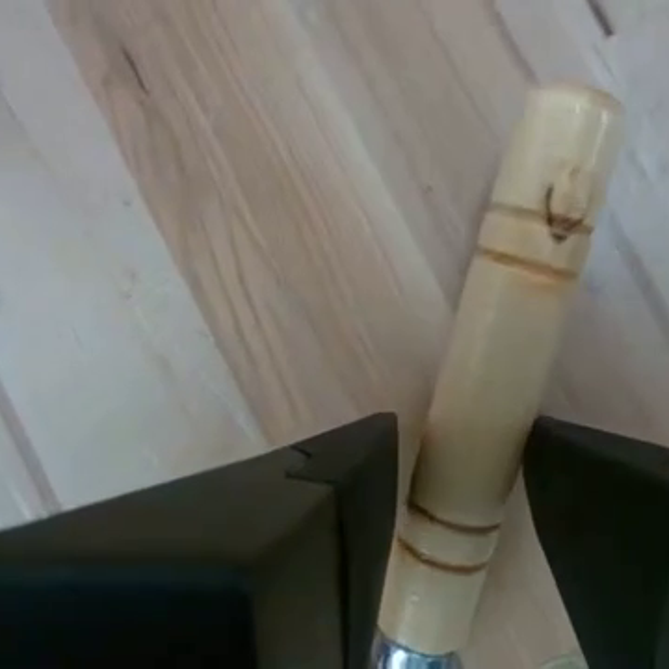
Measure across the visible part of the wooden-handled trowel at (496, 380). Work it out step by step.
Actual size ~ 1.7 cm
Edge pixels: (441, 364), (544, 395)
Apparent size = sqrt((544 - 441)**2 + (395 - 364)**2) = 108 px
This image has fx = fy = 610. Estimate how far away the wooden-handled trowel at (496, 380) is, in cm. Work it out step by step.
Depth = focal length * actual size / apparent size = 610 * 1.7 / 108 = 9.6 cm
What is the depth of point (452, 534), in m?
0.101
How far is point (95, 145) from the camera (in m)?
0.119
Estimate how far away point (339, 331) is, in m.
0.115
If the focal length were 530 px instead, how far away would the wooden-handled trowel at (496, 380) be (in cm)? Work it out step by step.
Depth = focal length * actual size / apparent size = 530 * 1.7 / 108 = 8.3 cm
